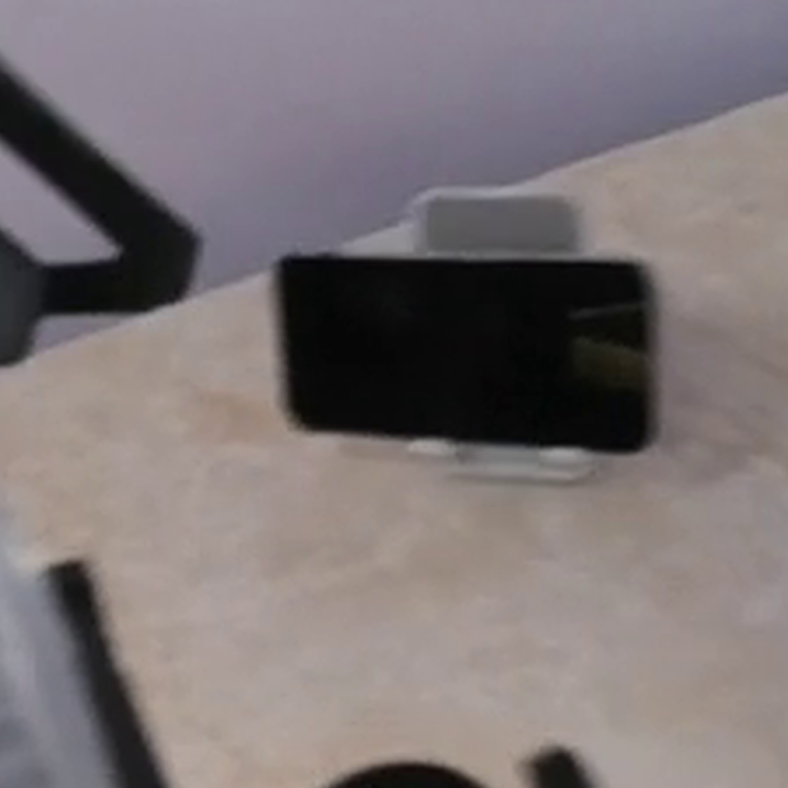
> How much is the width of the dark phone located at [411, 344]? Answer in centimeters.
6.6
